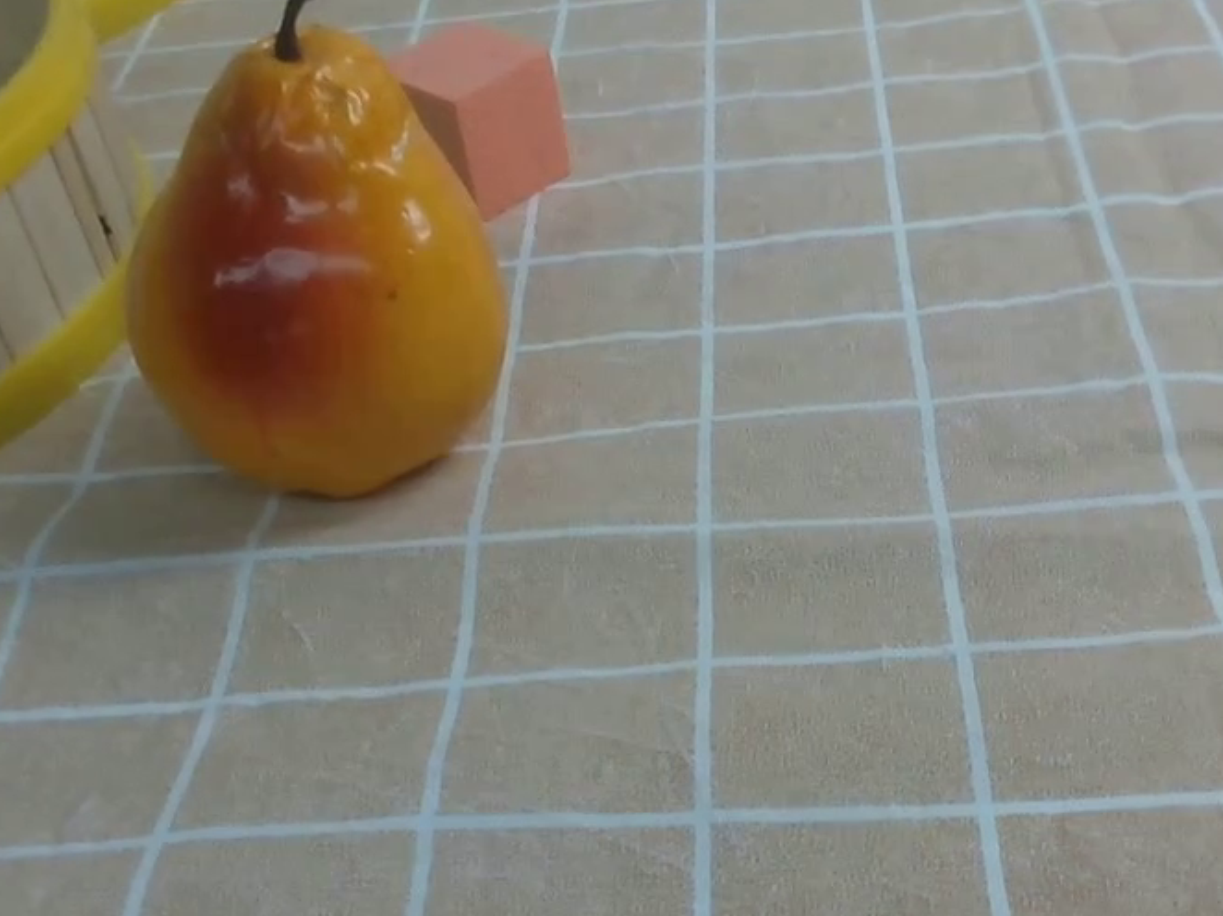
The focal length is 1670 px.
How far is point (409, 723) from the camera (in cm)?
31.2
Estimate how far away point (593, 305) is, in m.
0.411
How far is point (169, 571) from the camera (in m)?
0.355
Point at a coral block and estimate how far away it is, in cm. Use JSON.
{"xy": [477, 74], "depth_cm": 42.9}
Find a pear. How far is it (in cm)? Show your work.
Pixel: (313, 265)
Edge pixels: (193, 121), (436, 458)
Apparent size = √((436 - 193)² + (458 - 121)²) = 415 px
Real size ≈ 8.0 cm
Depth = focal length × real size / apparent size = 1670 × 8.0 / 415 = 32.2 cm
